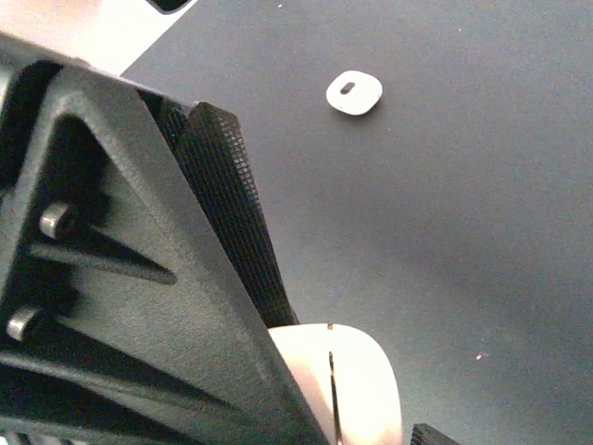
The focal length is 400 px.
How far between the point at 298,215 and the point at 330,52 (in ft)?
0.761

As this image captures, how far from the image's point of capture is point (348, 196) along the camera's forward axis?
1.208 ft

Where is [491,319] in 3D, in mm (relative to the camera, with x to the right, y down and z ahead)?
(133, 66, 276)

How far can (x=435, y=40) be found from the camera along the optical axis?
437 mm

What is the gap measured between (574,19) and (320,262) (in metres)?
0.341

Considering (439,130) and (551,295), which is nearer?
(551,295)

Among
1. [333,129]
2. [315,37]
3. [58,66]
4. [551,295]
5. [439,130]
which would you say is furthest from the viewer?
[315,37]

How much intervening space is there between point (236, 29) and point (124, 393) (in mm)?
607

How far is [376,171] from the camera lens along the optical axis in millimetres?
372

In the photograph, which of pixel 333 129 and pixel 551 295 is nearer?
pixel 551 295

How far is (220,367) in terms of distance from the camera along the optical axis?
77 millimetres

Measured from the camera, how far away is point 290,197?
389mm

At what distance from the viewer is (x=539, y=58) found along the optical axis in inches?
14.87

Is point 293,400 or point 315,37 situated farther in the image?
point 315,37

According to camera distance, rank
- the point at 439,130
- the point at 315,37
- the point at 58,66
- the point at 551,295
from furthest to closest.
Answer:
the point at 315,37
the point at 439,130
the point at 551,295
the point at 58,66

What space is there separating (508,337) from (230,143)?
0.248 meters

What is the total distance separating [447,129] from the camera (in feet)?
1.217

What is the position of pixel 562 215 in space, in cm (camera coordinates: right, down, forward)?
(19.5, -0.5, 29.6)

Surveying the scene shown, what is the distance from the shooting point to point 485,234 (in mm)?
308

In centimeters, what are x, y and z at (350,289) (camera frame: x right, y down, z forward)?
(4.3, 5.4, 32.1)

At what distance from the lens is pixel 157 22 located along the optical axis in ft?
2.264

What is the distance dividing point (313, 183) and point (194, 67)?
307 millimetres
